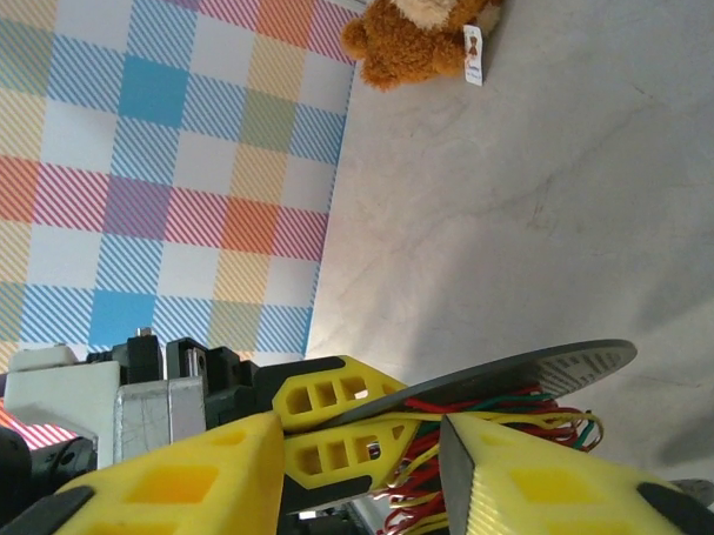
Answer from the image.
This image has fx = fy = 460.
Please compute the straight-line distance between the surface at [185, 94] and the surface at [266, 26]. [inches] Number only.
Answer: 6.8
Please compute the straight-line distance between the surface at [318, 419] and the surface at [446, 347]. [inches] Number only.
Answer: 11.9
Please compute the straight-line distance between the surface at [566, 121] and the surface at [541, 45]. [inches] Number only.
Answer: 3.3
How far back from the lens is the surface at [446, 347] (inches)? Number only.
Answer: 18.4
Is the surface at [318, 419] more in the foreground than the surface at [67, 339]? (Y/N)
Answer: Y.
